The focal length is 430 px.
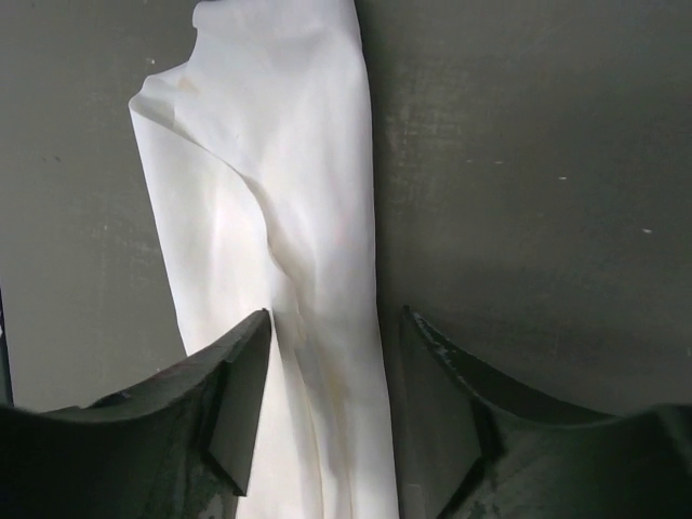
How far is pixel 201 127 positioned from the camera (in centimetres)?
15.1

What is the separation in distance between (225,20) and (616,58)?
0.113 metres

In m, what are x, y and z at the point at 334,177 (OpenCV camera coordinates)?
(-0.004, -0.027, 0.135)

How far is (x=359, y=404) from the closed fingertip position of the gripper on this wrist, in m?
0.033

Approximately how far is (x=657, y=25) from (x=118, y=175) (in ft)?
0.640

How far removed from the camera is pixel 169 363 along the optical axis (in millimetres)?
197

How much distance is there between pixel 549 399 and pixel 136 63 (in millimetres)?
182

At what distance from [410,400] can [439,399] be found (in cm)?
3.7

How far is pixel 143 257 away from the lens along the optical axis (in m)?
0.187

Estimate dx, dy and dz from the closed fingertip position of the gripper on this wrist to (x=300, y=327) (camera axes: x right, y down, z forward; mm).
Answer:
(-13, 3, 4)

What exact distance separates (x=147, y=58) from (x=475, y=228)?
140 millimetres

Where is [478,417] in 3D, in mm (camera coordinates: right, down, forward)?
(21, 24, 66)

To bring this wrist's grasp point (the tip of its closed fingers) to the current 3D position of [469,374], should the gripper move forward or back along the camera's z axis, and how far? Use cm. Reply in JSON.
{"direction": "back", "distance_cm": 5.8}

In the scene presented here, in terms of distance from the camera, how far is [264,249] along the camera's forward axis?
152mm

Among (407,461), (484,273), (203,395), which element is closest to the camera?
(203,395)

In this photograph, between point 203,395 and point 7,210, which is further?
point 7,210

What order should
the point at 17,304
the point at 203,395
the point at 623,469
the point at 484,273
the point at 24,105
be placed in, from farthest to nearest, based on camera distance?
the point at 17,304, the point at 24,105, the point at 484,273, the point at 203,395, the point at 623,469

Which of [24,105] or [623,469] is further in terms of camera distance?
[24,105]

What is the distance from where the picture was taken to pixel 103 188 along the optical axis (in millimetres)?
186

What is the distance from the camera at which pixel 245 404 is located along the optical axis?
0.346 feet

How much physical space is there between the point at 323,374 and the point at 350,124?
0.087 metres

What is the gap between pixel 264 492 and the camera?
0.626 ft

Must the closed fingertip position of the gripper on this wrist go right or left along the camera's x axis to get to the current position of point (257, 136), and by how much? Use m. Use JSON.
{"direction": "left", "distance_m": 0.026}

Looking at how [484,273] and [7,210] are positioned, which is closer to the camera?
[484,273]

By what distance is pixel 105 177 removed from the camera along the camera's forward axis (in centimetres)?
18.4

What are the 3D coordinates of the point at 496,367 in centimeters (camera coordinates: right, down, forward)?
(5.2, 3.6, 14.5)

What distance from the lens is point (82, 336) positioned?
213 millimetres
